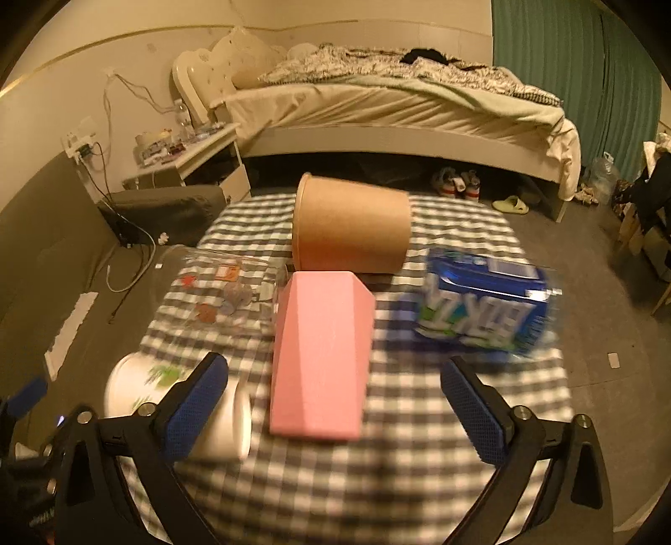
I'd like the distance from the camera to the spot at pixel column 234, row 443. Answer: 10.8 cm.
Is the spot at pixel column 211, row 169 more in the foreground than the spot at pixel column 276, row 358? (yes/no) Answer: No.
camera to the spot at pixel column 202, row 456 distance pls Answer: 10.4 cm.
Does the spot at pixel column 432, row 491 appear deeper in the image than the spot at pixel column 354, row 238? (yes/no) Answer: No.
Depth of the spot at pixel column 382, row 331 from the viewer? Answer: 19.6 cm.
